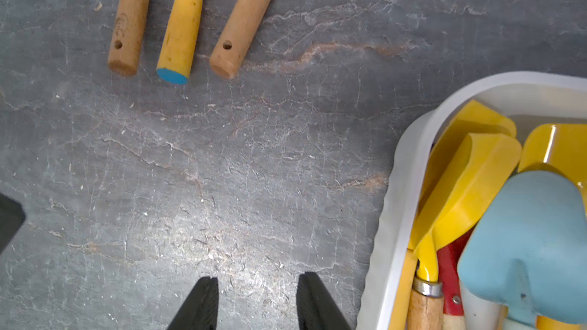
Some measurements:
Question: How far away from the fingertips is the blue shovel in meters?
Answer: 0.205

